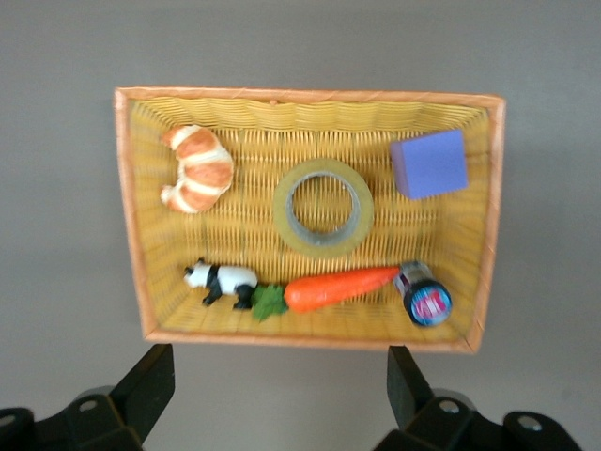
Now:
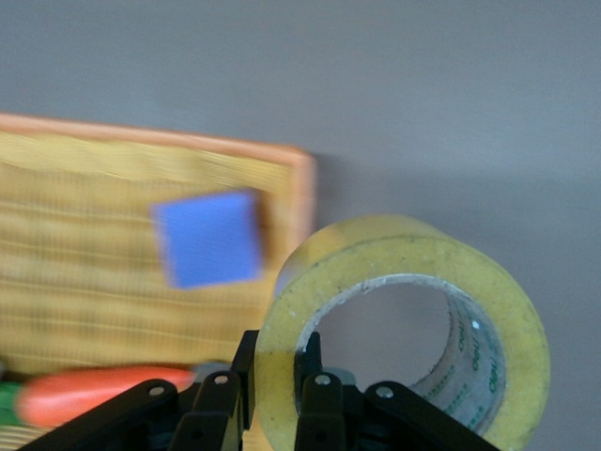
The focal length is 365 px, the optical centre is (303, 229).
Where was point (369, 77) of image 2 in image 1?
[522, 41]
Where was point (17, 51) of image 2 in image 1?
[271, 50]
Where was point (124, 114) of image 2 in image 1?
[344, 86]
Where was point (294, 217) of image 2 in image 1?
[494, 142]
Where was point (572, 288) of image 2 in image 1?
out of view
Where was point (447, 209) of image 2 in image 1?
[580, 135]
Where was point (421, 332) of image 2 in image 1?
[560, 229]
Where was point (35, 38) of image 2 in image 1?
[283, 39]
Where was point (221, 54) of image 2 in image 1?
[414, 36]
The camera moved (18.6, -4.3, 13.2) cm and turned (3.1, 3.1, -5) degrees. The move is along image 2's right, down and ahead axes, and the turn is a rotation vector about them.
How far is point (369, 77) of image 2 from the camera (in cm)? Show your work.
In image 1: (522, 41)
Lens distortion: small
With the camera's turn undone = (522, 41) rotated by (-3.1, -3.1, 5) degrees = (505, 88)
Disparity in x = 505 - 369 = 136 px
Pixels from centre = 505 - 303 = 202 px
Depth = (focal length * move right - pixels from centre * move ahead) / disparity = (365 * 18.6 - 202 * 13.2) / 136 = (6789 - 2666.4) / 136 = 4122.6 / 136 = 30.3 cm
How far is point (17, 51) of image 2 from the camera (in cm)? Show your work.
In image 1: (271, 50)
Lens distortion: small
With the camera's turn undone = (271, 50) rotated by (-3.1, -3.1, 5) degrees = (267, 70)
Disparity in x = 267 - 17 = 250 px
Pixels from centre = 267 - 303 = -36 px
Depth = (focal length * move right - pixels from centre * move ahead) / disparity = (365 * 18.6 - (-36) * 13.2) / 250 = (6789 - (-475.2)) / 250 = 7264.2 / 250 = 29.1 cm
